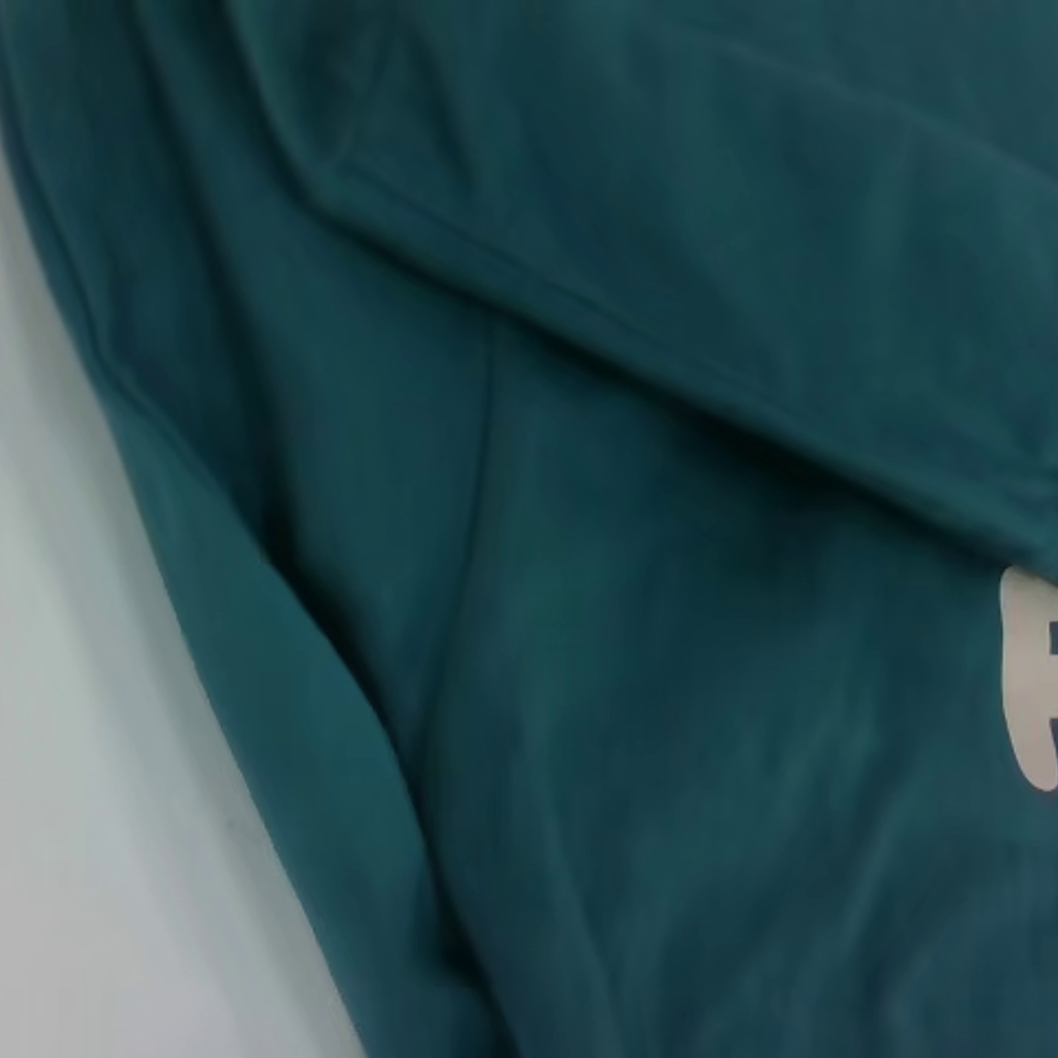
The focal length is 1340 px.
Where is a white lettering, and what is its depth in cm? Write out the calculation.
Location: (1050, 706)
Opposite edges: (1051, 587), (1051, 792)
Span in pixels = 792 - 587 = 205 px
Real span ~ 4.4 cm
Depth = focal length * real span / span in pixels = 1340 * 4.4 / 205 = 28.8 cm
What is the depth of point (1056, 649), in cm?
28.3
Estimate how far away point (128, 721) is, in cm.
19.4
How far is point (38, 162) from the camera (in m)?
0.21
